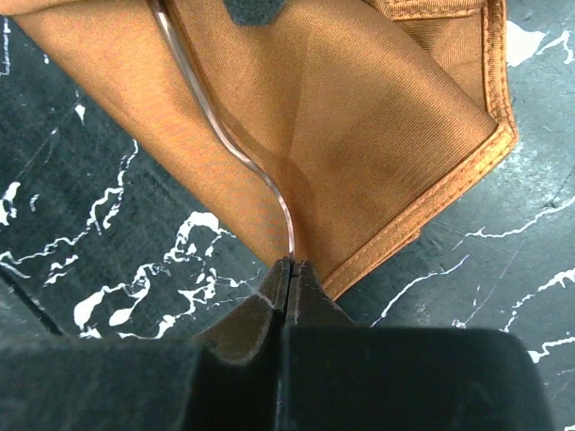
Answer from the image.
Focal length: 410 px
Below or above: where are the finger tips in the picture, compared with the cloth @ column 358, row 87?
below

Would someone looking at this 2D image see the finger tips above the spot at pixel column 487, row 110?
no

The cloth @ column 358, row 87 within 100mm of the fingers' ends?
yes

